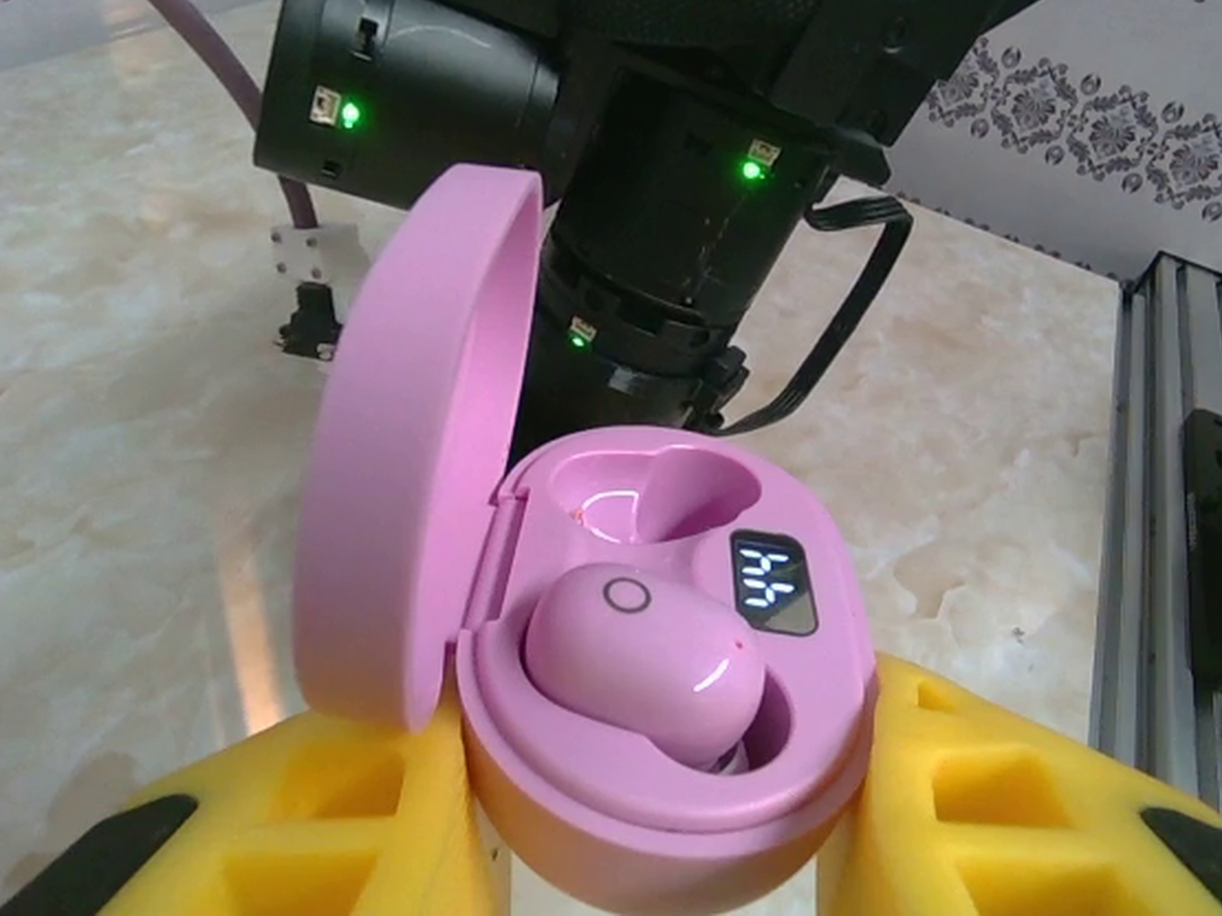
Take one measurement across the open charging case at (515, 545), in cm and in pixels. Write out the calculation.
Actual size ≈ 5.4 cm
Edges: (341, 346), (796, 867)
Size in pixels = √((796 - 341)² + (867 - 346)²) = 692 px
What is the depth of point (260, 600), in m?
0.31
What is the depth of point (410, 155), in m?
0.17
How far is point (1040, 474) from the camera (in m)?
0.44
